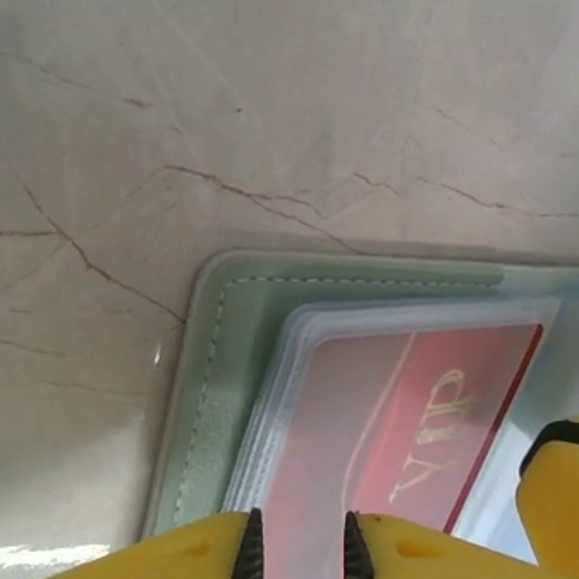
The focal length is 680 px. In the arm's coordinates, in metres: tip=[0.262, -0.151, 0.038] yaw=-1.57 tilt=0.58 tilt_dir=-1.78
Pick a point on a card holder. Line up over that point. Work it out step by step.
Card holder: at (201, 396)
Spot straight below the gripper: (243, 467)
Error right in the image: about -0.003 m
Error up in the image: about 0.012 m
Image right, in the arm's axes = (cos(yaw), sin(yaw)) = (cos(-1.57), sin(-1.57)) = (0.001, -1.000)
Image up, in the arm's axes = (-sin(yaw), cos(yaw)) = (1.000, 0.001)
Move = error right * image right + error up * image up = -0.003 * (0.001, -1.000) + 0.012 * (1.000, 0.001) = (0.012, 0.003) m
Goal = tip + move = (0.262, -0.151) + (0.012, 0.003) = (0.274, -0.148) m
Length of the move = sqrt(0.012^2 + 0.003^2) = 0.012 m
Lined up already (within 0.02 m)? 0.012 < 0.02, so yes
